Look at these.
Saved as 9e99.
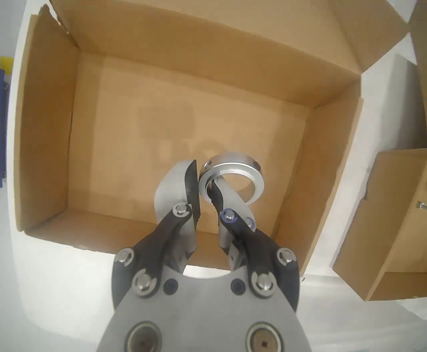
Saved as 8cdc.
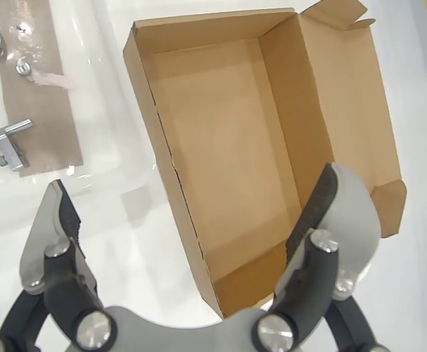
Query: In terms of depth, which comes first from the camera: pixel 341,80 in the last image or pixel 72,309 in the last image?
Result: Pixel 72,309 in the last image.
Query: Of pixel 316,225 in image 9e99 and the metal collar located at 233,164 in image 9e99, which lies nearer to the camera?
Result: The metal collar located at 233,164 in image 9e99.
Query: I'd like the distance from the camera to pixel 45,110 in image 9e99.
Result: ~15.1 centimetres.
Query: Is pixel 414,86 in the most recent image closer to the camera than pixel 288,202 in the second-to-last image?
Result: No.
